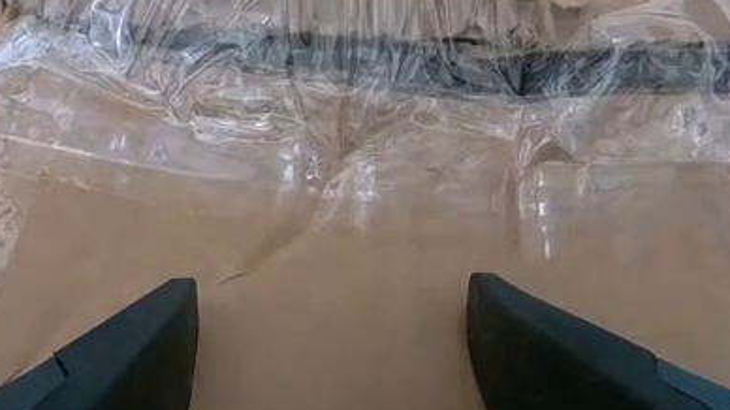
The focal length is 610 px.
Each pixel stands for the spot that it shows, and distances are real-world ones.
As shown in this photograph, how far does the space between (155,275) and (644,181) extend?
97 millimetres

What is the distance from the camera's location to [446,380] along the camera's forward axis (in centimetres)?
11.1

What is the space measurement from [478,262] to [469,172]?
0.019 meters

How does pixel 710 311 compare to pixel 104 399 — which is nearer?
pixel 104 399

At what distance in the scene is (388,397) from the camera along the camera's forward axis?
11.0cm

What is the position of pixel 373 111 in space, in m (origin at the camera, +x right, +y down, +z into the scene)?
(0.001, -0.020, 0.133)

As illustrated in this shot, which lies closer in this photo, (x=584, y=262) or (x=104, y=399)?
(x=104, y=399)

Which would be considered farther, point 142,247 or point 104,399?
point 142,247

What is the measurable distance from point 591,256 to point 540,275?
1.0cm

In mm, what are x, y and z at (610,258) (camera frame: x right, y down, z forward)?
(44, 10, 119)

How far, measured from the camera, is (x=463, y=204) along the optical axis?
12.3 cm

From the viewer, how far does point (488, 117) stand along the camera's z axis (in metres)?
0.131

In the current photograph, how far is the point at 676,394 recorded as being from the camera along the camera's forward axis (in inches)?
2.76

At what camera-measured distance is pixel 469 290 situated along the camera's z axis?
0.364 feet

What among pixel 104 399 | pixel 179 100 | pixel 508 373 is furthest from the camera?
pixel 179 100

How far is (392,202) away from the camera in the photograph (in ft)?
0.404

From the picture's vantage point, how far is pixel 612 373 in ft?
0.244

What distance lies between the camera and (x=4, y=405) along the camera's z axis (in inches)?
2.26

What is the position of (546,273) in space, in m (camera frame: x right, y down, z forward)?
(0.033, 0.013, 0.118)

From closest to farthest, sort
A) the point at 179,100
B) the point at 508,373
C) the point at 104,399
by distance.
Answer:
the point at 104,399, the point at 508,373, the point at 179,100

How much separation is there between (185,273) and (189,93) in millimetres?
43

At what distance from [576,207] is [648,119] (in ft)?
0.086

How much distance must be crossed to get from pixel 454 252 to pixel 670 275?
3.8cm
